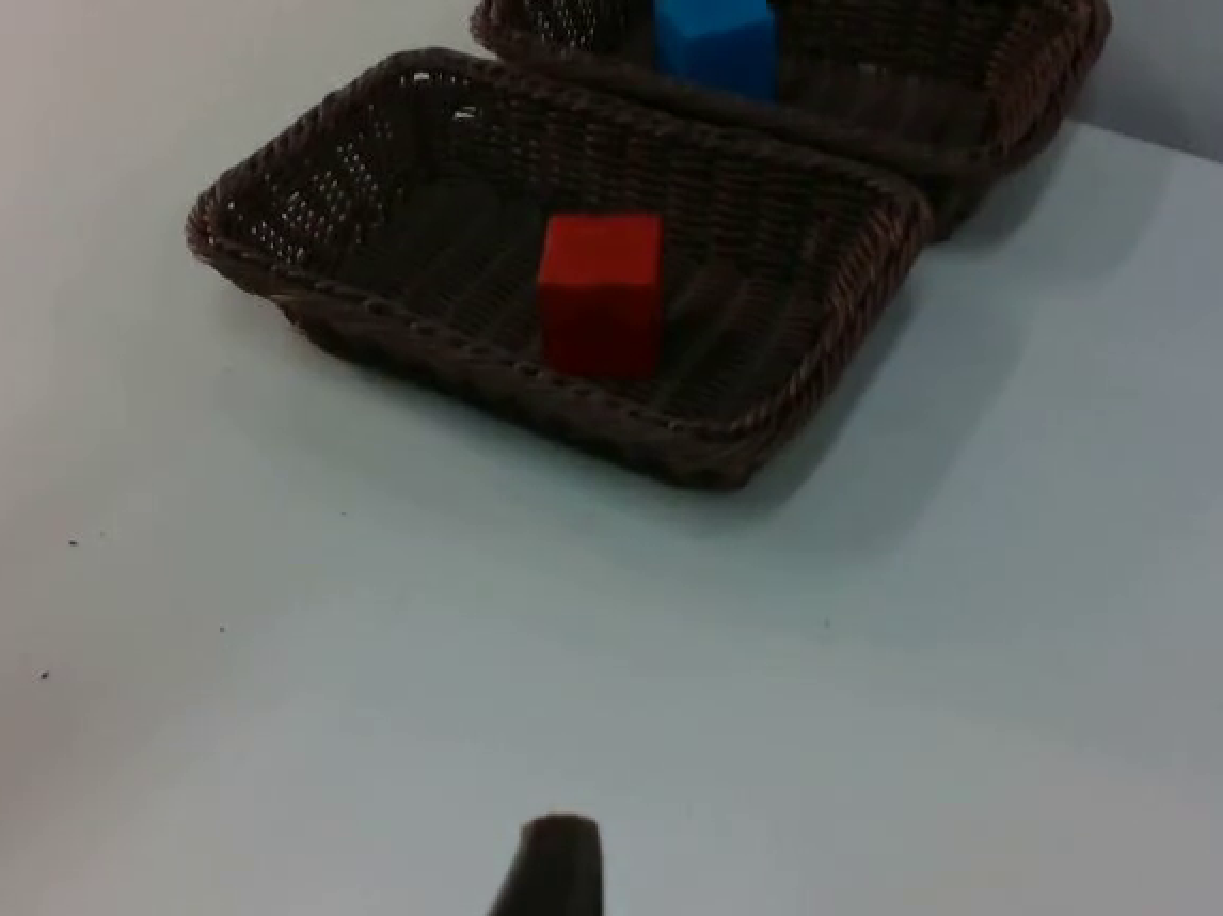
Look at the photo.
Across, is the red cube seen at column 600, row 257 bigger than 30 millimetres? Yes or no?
Yes.
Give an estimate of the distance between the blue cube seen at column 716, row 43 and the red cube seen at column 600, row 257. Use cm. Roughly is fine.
Approximately 18 centimetres.
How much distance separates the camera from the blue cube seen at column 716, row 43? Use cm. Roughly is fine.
Approximately 65 centimetres.
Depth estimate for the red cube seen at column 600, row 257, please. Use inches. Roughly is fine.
Approximately 21 inches.
